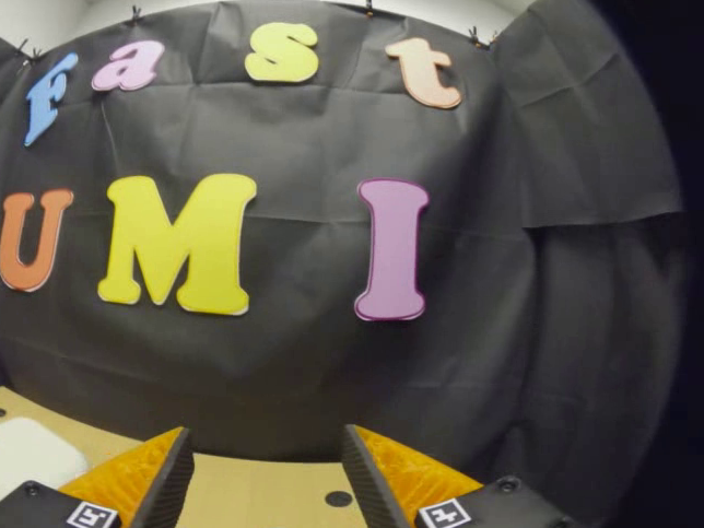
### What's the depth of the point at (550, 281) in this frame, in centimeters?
About 90.7 cm.

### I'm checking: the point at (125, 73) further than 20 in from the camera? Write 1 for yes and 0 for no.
1

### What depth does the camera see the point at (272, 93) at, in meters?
About 0.734 m.

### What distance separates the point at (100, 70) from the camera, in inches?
About 27.1 in.

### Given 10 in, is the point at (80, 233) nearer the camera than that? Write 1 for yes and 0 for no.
0

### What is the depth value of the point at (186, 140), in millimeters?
About 681 mm.

